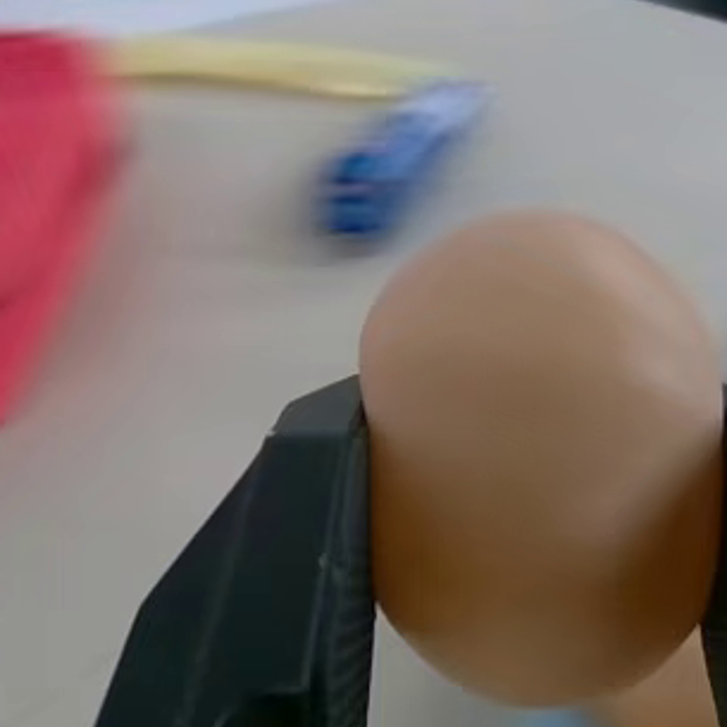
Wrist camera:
Q1. Estimate the width of the egg: is it below 1.7 inches? Return a boolean.
A1. True

Q2. which way would the egg have to go, left or right, to be in the middle of the frame horizontally?
A2. left

